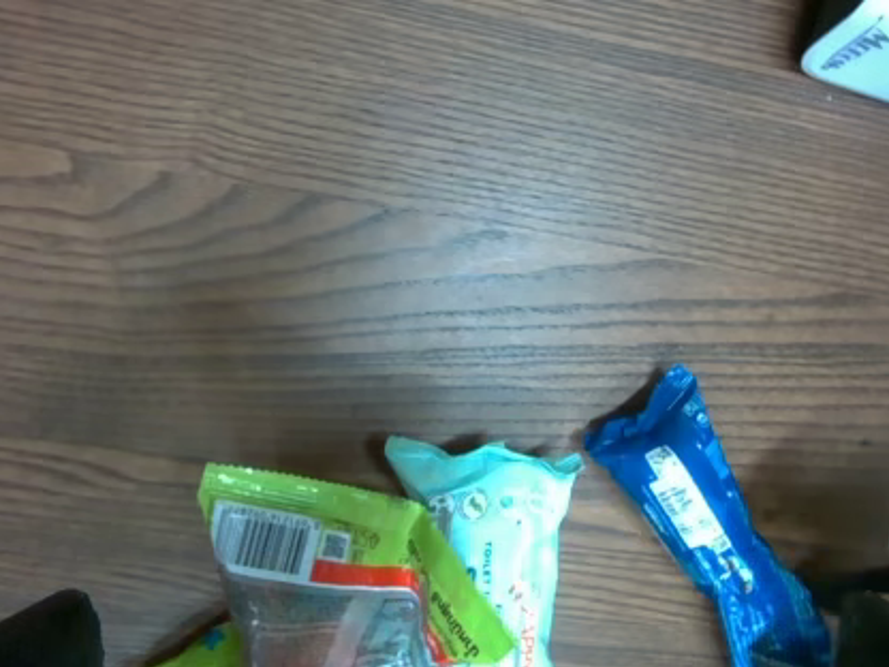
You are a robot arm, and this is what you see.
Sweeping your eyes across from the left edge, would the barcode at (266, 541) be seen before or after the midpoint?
before

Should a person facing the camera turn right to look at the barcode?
yes

